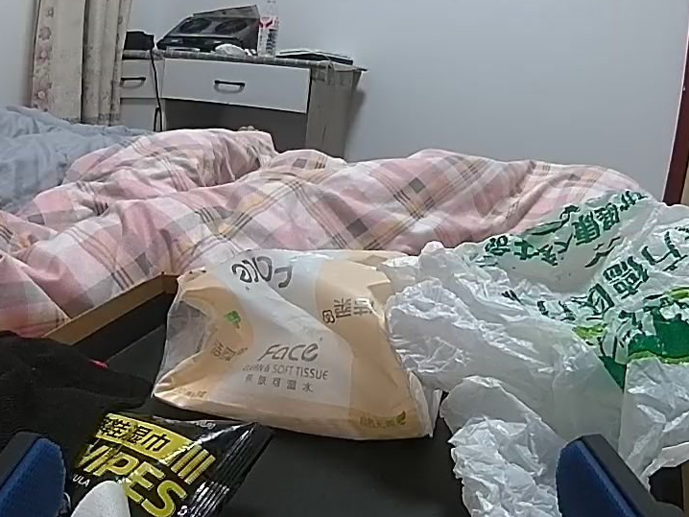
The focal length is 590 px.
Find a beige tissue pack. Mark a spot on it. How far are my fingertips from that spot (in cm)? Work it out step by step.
Where the fingertips would meet: pixel (310, 439), depth ≈ 12.9 cm
Beige tissue pack: pixel (298, 358), depth ≈ 26.6 cm
Ahead = object depth − fingertip depth = 26.6 − 12.9 = 13.7 cm
Right of the fingertips ≈ -0.4 cm
Down from the fingertips ≈ 0.0 cm
Straight-line distance = √(ahead² + right² + down²) = √(13.7² + (-0.4)² + 0.0²) = 13.7 cm
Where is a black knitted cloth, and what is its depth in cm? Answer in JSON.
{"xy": [2, 397], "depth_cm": 19.7}
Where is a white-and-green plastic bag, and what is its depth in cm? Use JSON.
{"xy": [586, 387], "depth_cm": 17.6}
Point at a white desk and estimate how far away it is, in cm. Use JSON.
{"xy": [241, 90], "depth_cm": 197.9}
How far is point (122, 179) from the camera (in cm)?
60.0
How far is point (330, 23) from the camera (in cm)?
220.7
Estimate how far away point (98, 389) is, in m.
0.24
